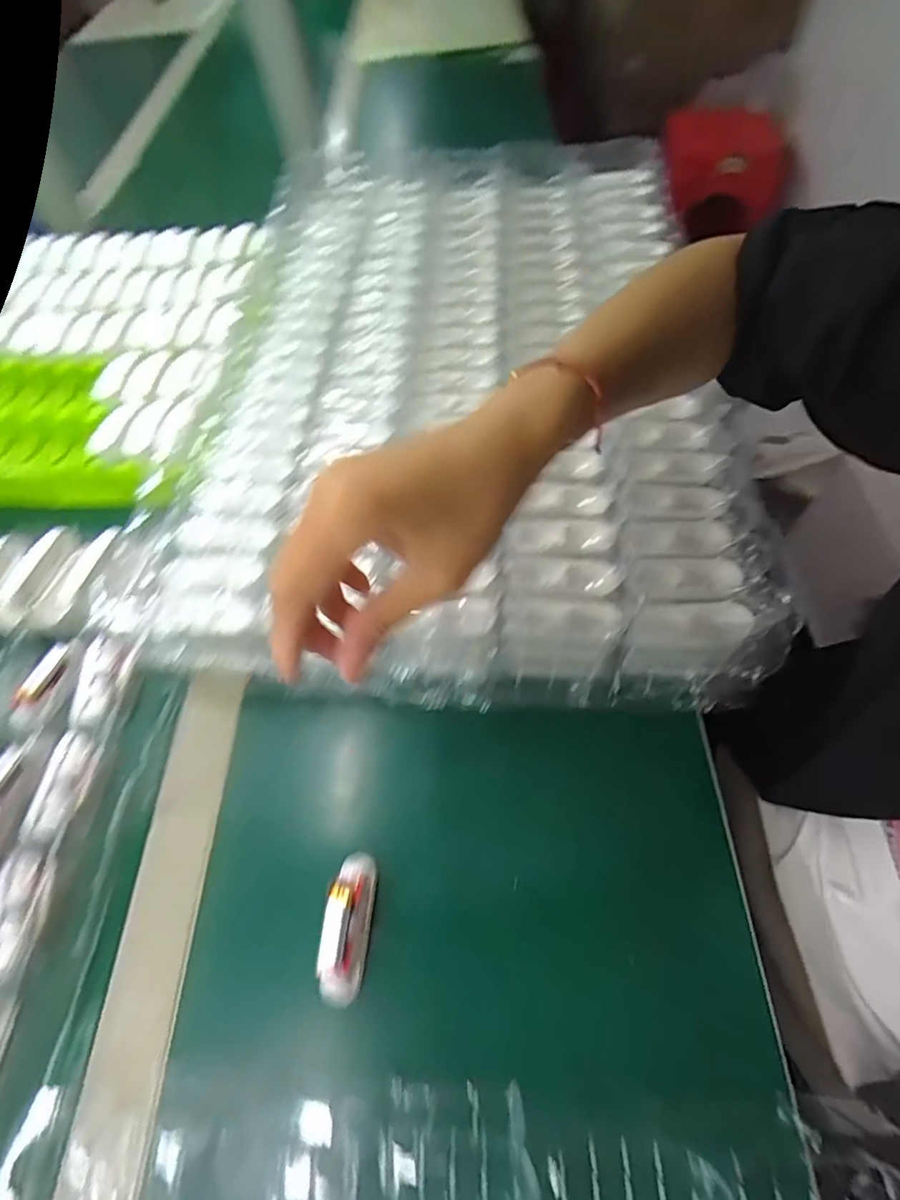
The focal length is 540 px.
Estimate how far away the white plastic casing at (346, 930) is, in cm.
28.4
